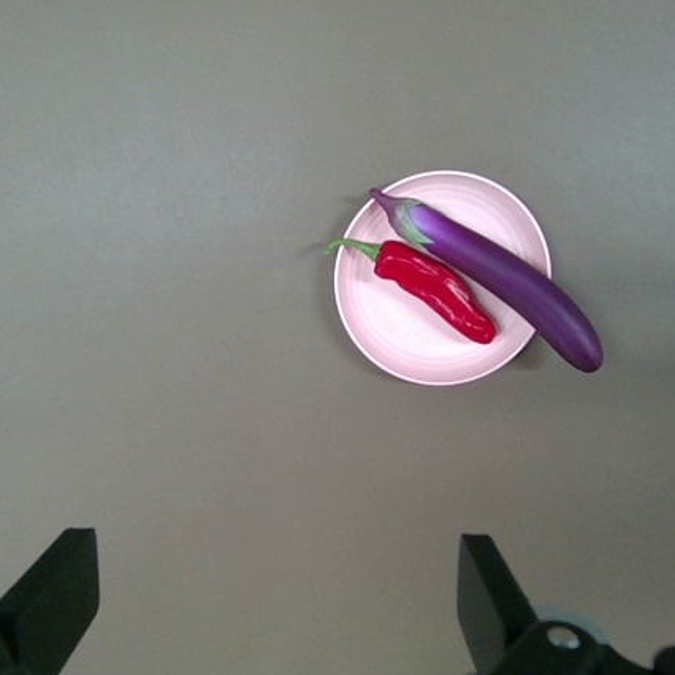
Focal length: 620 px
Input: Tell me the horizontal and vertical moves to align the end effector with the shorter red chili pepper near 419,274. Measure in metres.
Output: 0.102 meters right; 0.084 meters up
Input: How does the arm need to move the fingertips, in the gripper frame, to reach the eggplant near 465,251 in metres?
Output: 0.138 meters right; 0.105 meters up; 0.379 meters forward
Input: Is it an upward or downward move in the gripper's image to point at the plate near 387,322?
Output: up
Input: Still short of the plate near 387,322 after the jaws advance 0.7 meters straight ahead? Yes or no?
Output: no
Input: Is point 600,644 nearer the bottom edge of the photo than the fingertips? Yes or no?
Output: yes
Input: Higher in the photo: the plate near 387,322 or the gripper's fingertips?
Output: the plate near 387,322
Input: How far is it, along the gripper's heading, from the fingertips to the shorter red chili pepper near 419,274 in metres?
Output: roughly 0.401 meters
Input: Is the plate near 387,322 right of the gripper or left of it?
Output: right
